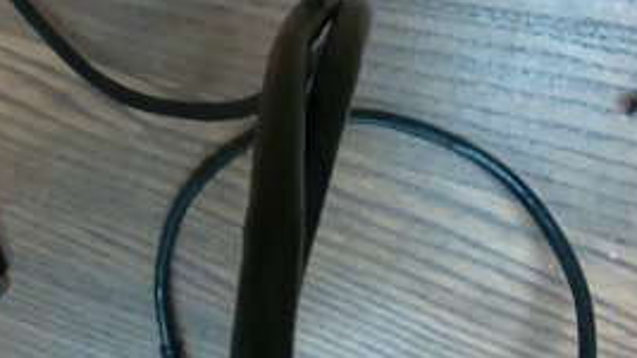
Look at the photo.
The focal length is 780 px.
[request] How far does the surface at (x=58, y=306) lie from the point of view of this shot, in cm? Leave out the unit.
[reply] 26.7
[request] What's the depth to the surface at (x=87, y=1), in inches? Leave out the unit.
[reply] 9.6
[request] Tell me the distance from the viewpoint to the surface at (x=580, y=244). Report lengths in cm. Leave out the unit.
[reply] 25.7
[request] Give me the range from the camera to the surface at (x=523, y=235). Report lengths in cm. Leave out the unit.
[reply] 25.7
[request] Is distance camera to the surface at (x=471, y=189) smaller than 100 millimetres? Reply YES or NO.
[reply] NO.
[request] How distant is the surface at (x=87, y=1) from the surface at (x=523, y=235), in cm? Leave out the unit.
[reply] 15.9
